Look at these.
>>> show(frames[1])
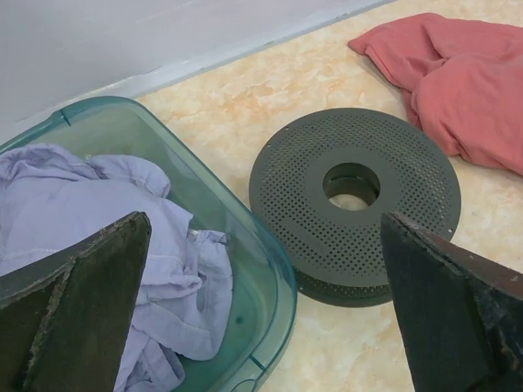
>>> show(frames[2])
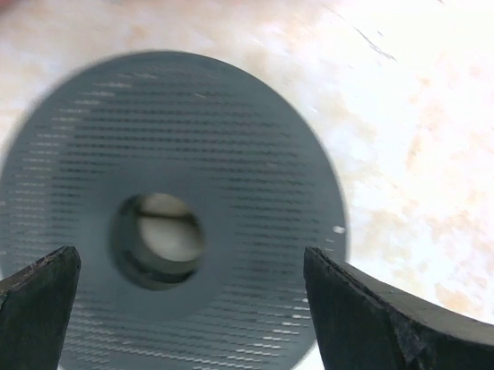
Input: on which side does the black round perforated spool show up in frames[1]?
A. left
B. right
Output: B. right
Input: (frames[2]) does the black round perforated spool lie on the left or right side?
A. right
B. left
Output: B. left
